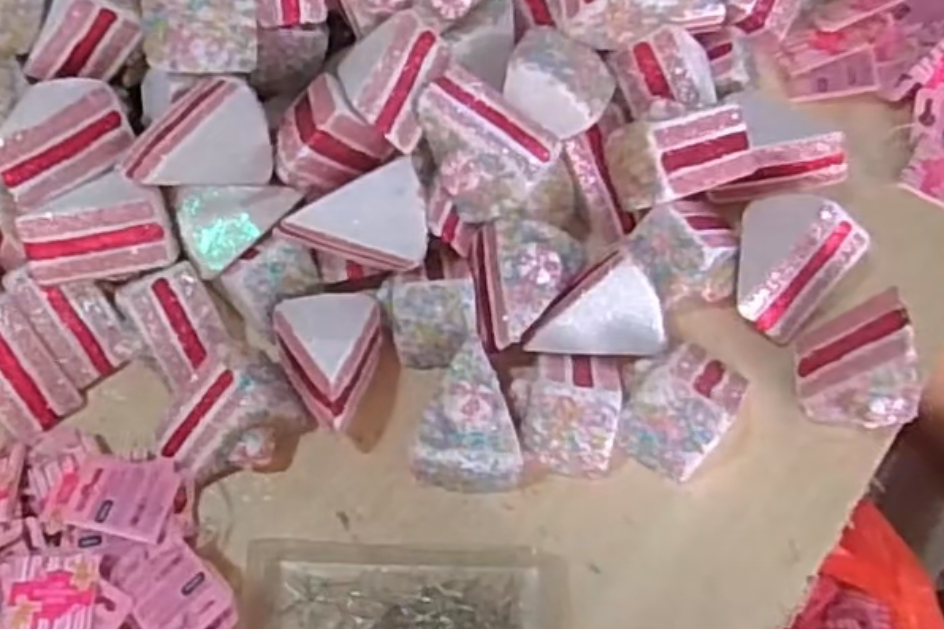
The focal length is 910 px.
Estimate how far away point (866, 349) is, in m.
0.521
